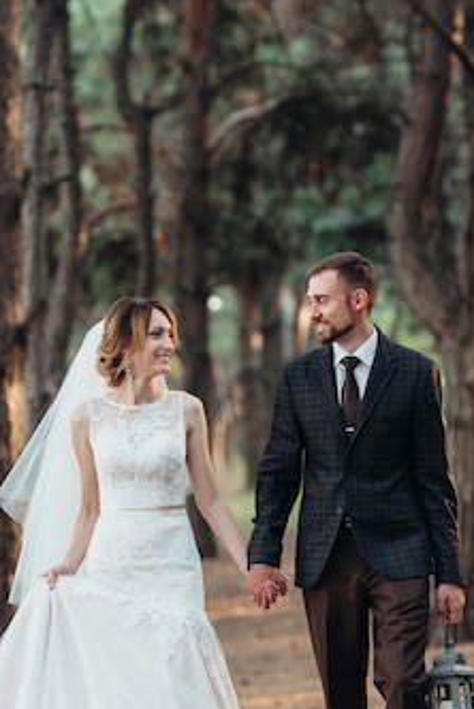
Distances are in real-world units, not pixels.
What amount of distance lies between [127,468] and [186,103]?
63.9ft

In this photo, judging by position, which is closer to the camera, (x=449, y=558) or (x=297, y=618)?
(x=449, y=558)

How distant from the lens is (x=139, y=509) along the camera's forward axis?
7.78 m

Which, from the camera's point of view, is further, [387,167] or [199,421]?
[387,167]

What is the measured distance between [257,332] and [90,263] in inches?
383

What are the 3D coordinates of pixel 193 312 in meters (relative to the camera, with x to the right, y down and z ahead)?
(-0.63, -0.60, 27.92)

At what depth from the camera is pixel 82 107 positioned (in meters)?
35.5

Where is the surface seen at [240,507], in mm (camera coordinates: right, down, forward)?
(67, 3152, 39834)

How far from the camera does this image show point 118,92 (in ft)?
84.2

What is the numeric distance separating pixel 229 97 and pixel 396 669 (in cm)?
2300

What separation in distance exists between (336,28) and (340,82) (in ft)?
2.79

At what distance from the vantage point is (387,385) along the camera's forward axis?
24.0ft

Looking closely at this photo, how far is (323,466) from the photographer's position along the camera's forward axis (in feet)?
24.2

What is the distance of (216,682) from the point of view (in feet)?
25.2

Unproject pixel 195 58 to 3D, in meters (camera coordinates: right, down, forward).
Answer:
(-0.58, -4.10, 26.94)

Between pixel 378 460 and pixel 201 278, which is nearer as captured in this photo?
pixel 378 460

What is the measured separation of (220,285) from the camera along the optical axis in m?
34.0

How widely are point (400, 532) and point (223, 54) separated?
22.0 metres

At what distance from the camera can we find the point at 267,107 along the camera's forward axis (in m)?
26.0

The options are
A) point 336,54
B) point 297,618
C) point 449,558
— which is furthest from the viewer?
point 336,54

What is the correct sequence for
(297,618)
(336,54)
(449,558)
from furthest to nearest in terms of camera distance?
(336,54) > (297,618) > (449,558)

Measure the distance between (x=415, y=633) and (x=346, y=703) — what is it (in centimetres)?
44

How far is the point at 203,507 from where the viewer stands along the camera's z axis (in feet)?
25.8
